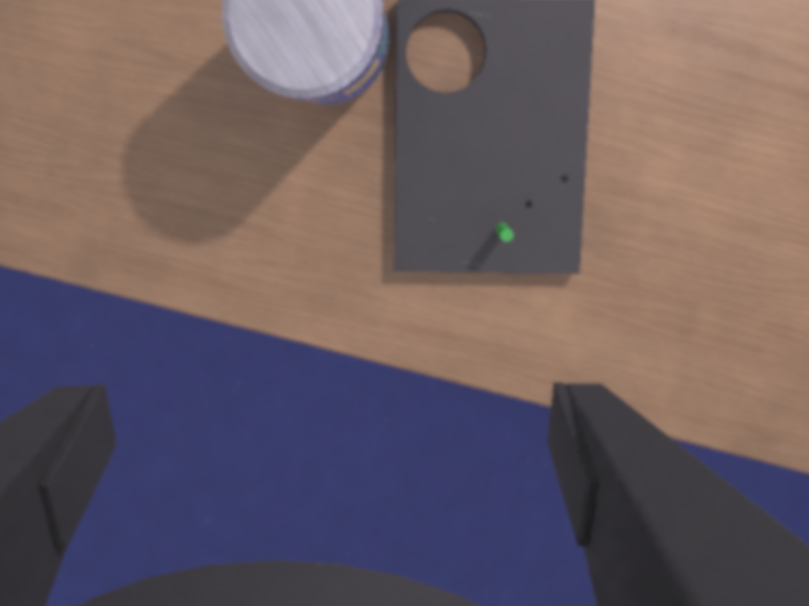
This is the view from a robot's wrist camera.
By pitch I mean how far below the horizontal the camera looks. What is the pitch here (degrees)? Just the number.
77
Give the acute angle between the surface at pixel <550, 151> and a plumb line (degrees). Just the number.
90
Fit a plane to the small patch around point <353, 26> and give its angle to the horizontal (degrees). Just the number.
0
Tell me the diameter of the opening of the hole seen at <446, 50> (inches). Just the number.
1.8
